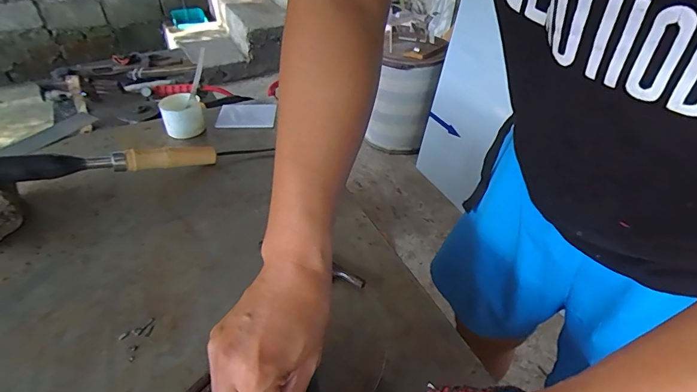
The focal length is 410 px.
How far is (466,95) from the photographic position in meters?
1.592

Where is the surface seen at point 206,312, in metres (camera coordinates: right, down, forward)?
(-0.147, 0.121, 0.428)

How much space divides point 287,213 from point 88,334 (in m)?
0.257

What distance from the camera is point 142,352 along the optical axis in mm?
392

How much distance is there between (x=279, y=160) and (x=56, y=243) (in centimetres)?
34.4

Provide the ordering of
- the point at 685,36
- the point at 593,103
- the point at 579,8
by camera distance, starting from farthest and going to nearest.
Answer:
1. the point at 593,103
2. the point at 579,8
3. the point at 685,36

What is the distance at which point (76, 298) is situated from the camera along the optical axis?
441mm

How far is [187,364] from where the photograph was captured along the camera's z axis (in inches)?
15.13

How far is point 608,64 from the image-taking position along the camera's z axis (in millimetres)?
217

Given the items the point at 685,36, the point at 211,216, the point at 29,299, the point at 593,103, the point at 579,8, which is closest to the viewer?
the point at 685,36

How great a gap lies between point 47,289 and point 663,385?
53.6 centimetres

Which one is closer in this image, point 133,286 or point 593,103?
point 593,103

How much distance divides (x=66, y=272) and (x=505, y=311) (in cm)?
56.4

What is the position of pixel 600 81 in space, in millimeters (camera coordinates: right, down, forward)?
(137, -62, 226)

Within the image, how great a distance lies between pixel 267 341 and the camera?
0.277m

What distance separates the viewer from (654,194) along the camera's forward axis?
0.256 m

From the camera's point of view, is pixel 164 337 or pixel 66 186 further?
pixel 66 186

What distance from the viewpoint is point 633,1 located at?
0.628ft

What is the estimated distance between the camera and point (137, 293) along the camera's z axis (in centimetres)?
44.3

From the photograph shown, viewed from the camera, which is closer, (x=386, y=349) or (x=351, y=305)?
(x=386, y=349)

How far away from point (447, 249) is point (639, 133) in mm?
506

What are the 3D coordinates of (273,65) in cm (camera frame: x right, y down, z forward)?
(-51.1, -89.3, 281.5)

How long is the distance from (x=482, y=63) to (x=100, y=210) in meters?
1.354
